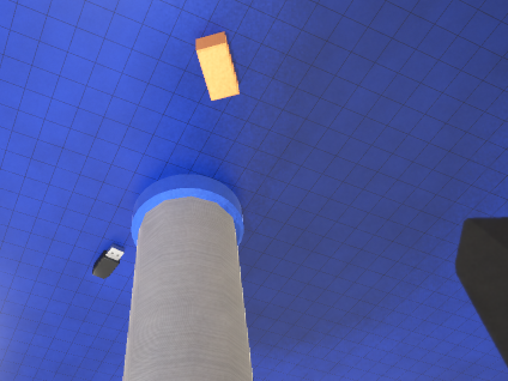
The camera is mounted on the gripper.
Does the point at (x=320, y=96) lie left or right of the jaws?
Right, as far as I can tell.

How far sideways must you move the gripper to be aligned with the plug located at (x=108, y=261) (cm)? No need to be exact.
Approximately 8 cm to the left.

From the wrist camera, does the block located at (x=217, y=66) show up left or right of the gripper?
The block located at (x=217, y=66)? right.

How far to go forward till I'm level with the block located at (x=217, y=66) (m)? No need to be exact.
It's 0.25 m.

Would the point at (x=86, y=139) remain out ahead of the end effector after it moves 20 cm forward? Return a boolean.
true

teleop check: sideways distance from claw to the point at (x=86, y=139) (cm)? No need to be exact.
Best guess: 8 cm to the left.

